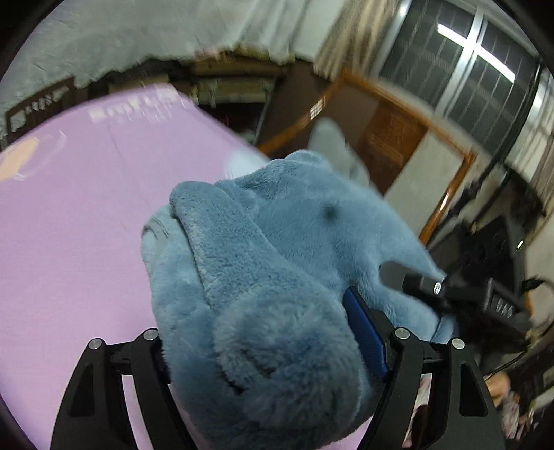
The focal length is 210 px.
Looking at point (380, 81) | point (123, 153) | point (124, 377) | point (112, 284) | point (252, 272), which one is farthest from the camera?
point (380, 81)

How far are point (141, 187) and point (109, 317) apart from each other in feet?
0.551

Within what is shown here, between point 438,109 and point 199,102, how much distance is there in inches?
56.58

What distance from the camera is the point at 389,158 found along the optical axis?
0.597m

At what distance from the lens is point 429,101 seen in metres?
0.859

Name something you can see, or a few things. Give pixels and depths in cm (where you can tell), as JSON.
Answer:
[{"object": "window", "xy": [485, 69]}, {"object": "fleece", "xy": [277, 262], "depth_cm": 8.8}]

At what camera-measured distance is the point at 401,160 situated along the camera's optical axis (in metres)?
0.576

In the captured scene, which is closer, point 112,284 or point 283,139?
point 112,284

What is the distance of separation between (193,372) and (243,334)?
0.025 meters

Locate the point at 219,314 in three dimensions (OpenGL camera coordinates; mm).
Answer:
(-22, -30, -74)

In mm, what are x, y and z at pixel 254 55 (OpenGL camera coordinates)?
(-143, 1082, -938)

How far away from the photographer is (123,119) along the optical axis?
1.041 feet

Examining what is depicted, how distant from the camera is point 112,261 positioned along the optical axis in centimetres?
16.0

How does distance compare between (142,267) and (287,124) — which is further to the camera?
(287,124)

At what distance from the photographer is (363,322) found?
0.086 metres

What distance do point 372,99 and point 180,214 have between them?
30.94 inches

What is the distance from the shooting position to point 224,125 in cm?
139.1

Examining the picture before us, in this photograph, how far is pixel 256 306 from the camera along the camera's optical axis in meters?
0.072
